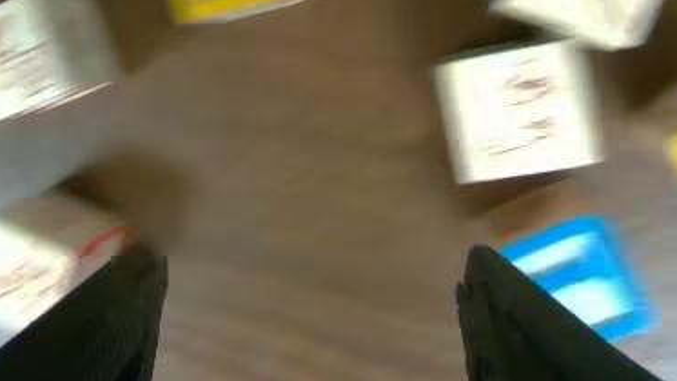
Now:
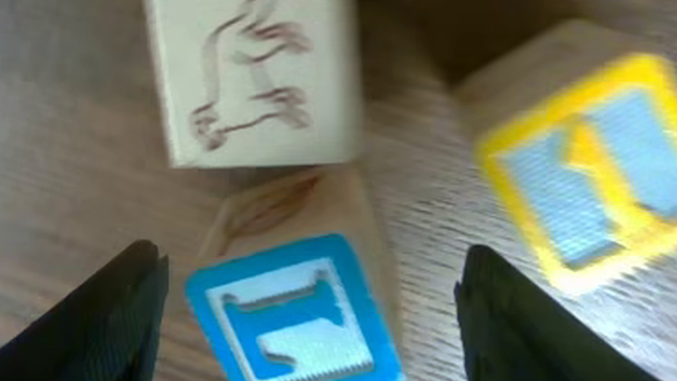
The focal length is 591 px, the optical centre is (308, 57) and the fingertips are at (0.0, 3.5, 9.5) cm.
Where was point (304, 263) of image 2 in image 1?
[572, 237]
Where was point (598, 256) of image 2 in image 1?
out of view
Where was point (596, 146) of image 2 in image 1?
out of view
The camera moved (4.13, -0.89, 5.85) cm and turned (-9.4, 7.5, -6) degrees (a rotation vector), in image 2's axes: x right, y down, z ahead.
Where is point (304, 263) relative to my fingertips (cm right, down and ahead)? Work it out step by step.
Match in image 1: (572, 237)
Lens distortion: small
Corrected for the turn = (572, 237) rotated by (9.4, -7.5, 6) degrees = (463, 150)
Disparity in x = 463 - 304 = 159 px
Pixels from centre = 463 - 308 = 155 px
Depth = (focal length * move right - pixels from centre * move ahead) / disparity = (591 * 4.13 - 155 * 5.85) / 159 = (2440.83 - 906.75) / 159 = 1534.08 / 159 = 9.6 cm
Right of the camera = (x - centre x) * depth / focal length = (304 - 308) * 9.6 / 591 = -0.1 cm
Down from the camera = (y - centre y) * depth / focal length = (263 - 57) * 9.6 / 591 = 3.3 cm
Offset = (right, down, depth) - fingertips = (-0.1, 3.3, 9.6) - (0.0, 3.5, 9.5) = (-0.1, -0.2, 0.1) cm
Between the fingers? yes
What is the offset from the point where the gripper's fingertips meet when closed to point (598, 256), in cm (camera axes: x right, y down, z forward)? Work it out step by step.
Match in image 1: out of view, so can't triangulate
Estimated depth ≈ 9.1 cm
Right of the camera = (x - centre x) * depth / focal length = (598 - 308) * 9.1 / 591 = 4.5 cm
Down from the camera = (y - centre y) * depth / focal length = (256 - 57) * 9.1 / 591 = 3.1 cm
Offset = (right, down, depth) - fingertips = (4.5, 3.1, 9.1) - (0.0, 3.5, 9.5) = (4.5, -0.4, -0.4) cm
Between the fingers? maybe
